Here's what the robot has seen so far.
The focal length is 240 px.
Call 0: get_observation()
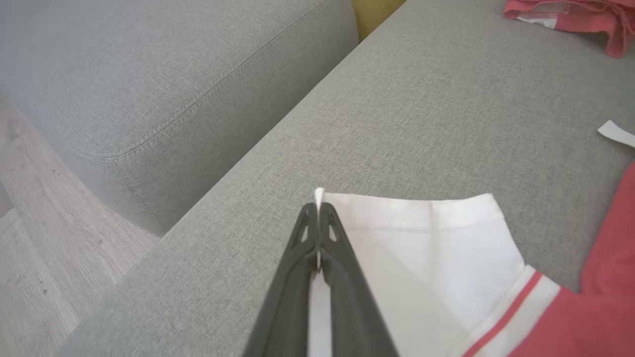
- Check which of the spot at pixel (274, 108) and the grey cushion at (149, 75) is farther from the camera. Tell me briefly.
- The spot at pixel (274, 108), by depth.
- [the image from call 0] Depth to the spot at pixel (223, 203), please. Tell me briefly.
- It's roughly 204 mm from the lens.
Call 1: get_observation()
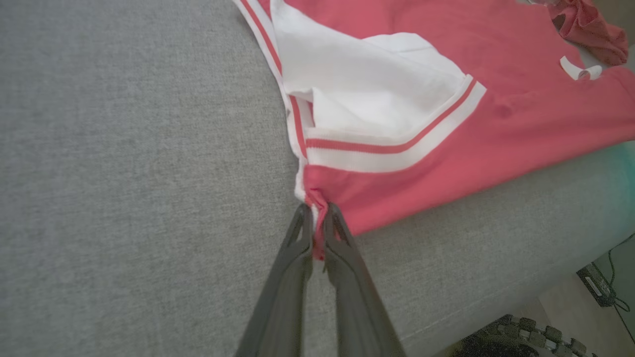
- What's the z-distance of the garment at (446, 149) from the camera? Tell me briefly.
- Depth: 147 mm.
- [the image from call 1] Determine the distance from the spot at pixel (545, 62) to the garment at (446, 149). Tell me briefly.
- Estimated: 234 mm.
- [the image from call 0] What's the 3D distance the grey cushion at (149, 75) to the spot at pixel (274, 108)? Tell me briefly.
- Looks like 173 mm.
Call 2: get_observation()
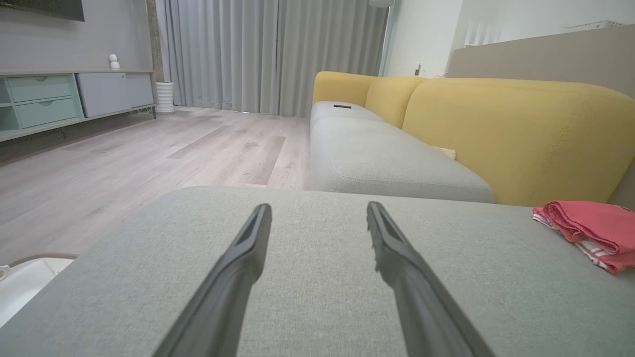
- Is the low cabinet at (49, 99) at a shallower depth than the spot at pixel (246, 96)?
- Yes
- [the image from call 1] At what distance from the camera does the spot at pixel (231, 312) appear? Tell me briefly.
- Approximately 105 mm.
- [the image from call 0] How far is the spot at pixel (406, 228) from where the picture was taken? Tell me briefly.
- Estimated at 158 mm.
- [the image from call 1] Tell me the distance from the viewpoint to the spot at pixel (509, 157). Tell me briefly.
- Depth: 169 mm.
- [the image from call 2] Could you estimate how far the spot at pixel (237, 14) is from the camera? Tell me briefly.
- Looks like 3232 mm.
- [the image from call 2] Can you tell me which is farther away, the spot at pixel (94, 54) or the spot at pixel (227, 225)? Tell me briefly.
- the spot at pixel (94, 54)
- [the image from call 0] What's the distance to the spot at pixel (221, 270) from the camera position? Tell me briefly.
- Estimated at 166 mm.
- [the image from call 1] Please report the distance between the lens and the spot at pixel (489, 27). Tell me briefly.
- The depth is 243 mm.
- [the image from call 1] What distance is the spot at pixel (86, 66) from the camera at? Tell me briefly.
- Depth: 117 mm.
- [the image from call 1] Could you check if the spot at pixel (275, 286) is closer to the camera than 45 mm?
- No
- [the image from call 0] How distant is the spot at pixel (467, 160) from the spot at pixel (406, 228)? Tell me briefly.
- Somewhere around 75 mm.
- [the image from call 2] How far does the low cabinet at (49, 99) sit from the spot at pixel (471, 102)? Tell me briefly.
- Just about 2461 mm.
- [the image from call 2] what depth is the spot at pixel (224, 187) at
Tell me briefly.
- 506 mm or so.
